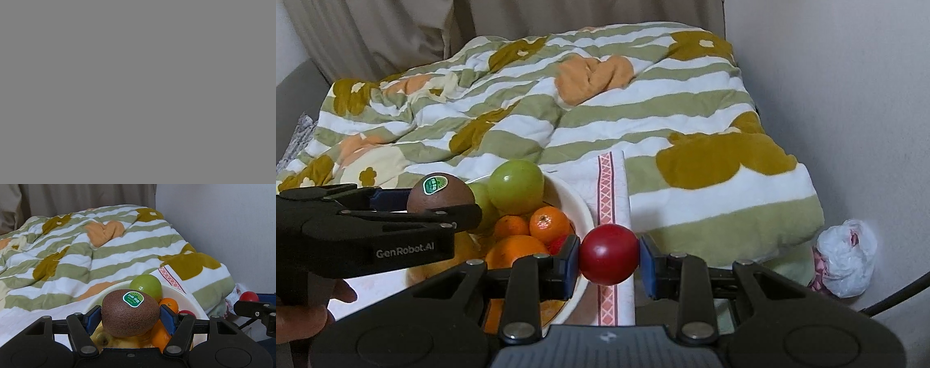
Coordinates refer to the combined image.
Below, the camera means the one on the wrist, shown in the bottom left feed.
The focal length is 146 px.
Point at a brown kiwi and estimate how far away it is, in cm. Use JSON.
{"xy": [128, 315], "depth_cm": 12.9}
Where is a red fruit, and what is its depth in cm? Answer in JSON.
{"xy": [248, 296], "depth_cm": 13.2}
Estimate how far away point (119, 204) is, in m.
1.244
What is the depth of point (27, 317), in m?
0.254
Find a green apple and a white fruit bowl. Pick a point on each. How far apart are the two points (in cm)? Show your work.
Green apple: at (146, 286), depth ≈ 21.5 cm
White fruit bowl: at (186, 303), depth ≈ 23.3 cm
Difference in the image plane ≈ 7.8 cm
Depth difference = 23.3 - 21.5 = 1.8 cm
Distance = sqrt(difference in the image plane^2 + depth difference^2) = sqrt(7.8^2 + 1.8^2) = 8.0 cm
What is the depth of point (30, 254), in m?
0.647
